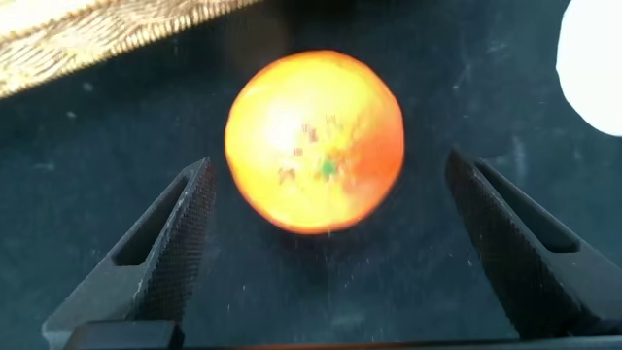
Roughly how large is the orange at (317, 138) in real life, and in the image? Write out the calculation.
True size ≈ 6.5 cm
Edges: (251, 205), (379, 77)
Size in the image = √((379 - 251)² + (205 - 77)²) = 181 px
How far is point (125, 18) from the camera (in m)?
0.12
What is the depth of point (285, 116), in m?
0.10
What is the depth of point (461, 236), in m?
0.19
